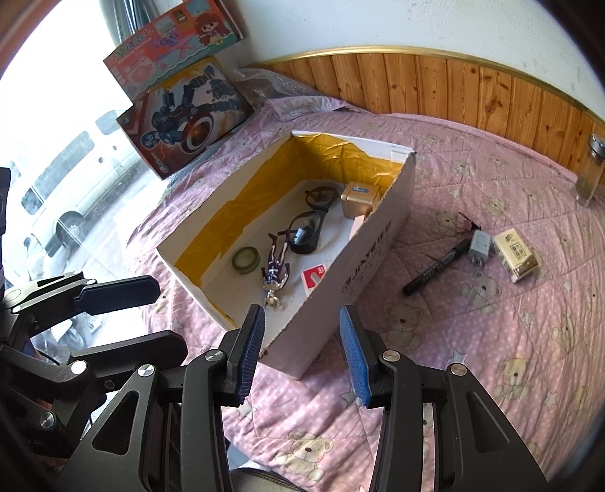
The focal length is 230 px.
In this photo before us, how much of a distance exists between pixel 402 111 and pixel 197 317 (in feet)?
2.456

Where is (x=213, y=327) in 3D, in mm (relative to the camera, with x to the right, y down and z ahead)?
(-127, 113, 317)

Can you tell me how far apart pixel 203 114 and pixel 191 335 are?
2.488 ft

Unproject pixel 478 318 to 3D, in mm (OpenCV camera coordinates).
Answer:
(225, 85, 220)

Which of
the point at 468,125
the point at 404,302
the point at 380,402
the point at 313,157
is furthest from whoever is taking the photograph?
the point at 468,125

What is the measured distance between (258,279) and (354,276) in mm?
168

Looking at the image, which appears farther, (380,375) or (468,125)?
(468,125)

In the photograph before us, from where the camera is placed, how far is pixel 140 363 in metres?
0.073

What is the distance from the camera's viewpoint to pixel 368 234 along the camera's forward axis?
0.715 ft

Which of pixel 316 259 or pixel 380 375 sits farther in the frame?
pixel 316 259

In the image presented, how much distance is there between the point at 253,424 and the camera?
21.3 cm

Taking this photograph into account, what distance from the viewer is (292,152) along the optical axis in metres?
0.404

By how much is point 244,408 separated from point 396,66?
0.817m

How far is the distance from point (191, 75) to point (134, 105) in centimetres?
23.4

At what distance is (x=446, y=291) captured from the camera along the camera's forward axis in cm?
25.7

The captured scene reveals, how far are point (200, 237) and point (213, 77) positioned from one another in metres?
0.739

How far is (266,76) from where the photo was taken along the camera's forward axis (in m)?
0.687

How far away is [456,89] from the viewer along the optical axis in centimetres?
39.8

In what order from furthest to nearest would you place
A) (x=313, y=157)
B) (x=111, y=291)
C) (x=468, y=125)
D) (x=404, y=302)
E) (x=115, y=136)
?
(x=115, y=136)
(x=468, y=125)
(x=313, y=157)
(x=404, y=302)
(x=111, y=291)

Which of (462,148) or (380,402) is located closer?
(380,402)

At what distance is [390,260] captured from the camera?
12.26 inches

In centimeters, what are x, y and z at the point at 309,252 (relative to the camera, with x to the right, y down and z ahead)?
(1.5, 0.3, 35.3)

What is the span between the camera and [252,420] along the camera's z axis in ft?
0.712
